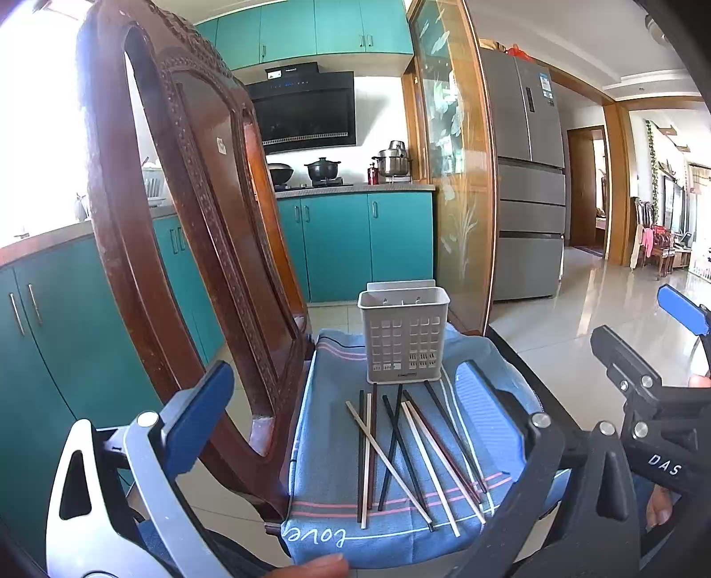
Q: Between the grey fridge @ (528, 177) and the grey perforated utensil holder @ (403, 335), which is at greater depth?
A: The grey fridge
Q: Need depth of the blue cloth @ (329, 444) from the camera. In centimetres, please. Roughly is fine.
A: 33 cm
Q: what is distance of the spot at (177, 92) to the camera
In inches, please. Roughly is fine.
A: 7 in
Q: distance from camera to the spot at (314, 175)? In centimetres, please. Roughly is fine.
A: 178 cm
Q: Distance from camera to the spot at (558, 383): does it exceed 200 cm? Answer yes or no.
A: No
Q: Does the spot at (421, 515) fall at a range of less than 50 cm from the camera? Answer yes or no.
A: Yes
